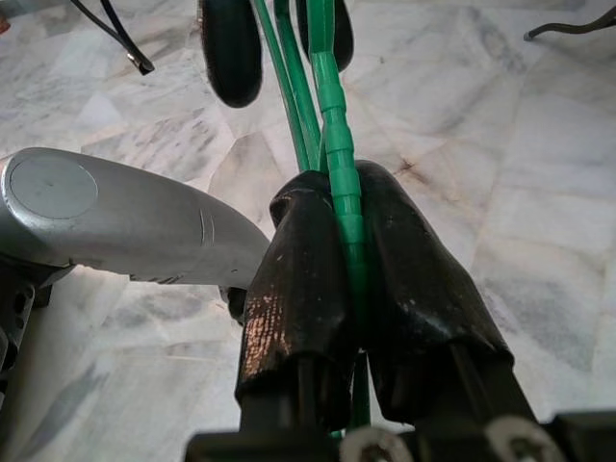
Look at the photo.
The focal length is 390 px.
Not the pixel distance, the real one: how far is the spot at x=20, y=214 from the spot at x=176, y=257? roughly 107 millimeters
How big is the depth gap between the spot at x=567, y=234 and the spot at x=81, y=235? roughly 564 millimeters
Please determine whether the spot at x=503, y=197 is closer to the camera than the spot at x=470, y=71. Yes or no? yes
